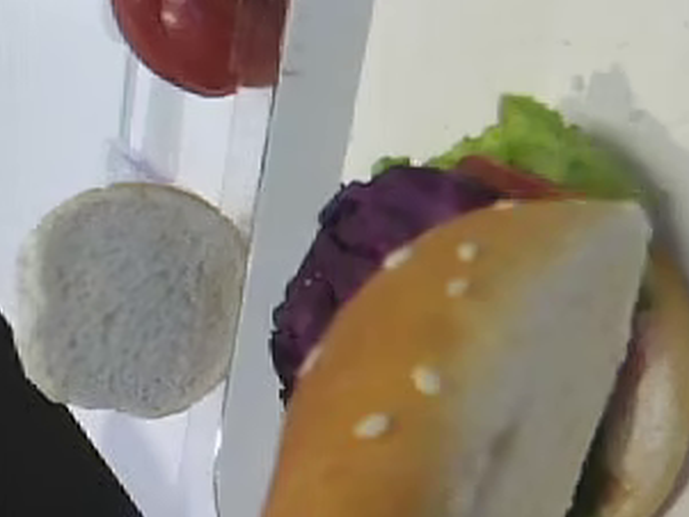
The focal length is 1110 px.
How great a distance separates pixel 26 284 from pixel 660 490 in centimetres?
22.3

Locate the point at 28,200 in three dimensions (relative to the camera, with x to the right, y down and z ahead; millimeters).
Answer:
(-189, -35, 669)

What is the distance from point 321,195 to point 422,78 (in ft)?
0.187

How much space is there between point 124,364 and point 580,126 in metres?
0.193

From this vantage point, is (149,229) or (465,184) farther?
(149,229)

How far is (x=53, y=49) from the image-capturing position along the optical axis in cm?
62.4

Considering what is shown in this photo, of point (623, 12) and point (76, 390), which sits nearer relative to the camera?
point (623, 12)

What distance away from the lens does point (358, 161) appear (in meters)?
0.352

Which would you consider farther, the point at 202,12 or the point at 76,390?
the point at 76,390

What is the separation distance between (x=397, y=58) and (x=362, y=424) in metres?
0.256

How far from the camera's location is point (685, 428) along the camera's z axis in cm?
23.0

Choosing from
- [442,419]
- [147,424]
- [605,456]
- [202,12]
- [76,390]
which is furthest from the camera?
[147,424]

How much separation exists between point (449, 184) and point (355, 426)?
15.5 centimetres

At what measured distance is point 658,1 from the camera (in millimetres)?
249

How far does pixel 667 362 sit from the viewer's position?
230 millimetres

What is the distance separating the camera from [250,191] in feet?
1.258

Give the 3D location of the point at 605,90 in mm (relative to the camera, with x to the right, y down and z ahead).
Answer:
(60, -39, 261)

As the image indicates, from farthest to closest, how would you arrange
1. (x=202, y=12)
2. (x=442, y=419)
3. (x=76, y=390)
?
1. (x=76, y=390)
2. (x=202, y=12)
3. (x=442, y=419)

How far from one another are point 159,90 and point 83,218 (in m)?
0.136

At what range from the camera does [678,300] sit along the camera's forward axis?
0.765ft

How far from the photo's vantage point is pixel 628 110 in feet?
0.837

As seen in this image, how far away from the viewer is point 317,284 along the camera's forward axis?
26.5 centimetres

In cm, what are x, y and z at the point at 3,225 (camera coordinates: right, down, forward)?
(-21.8, -2.1, 71.4)
